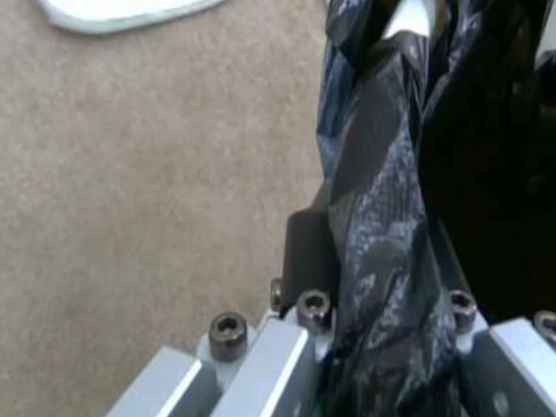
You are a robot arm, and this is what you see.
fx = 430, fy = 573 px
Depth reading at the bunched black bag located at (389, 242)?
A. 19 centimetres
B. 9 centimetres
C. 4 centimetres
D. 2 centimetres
B.
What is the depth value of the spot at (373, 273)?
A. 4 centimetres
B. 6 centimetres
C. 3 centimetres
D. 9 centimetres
D.
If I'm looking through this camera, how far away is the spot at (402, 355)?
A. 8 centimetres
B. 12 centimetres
A.
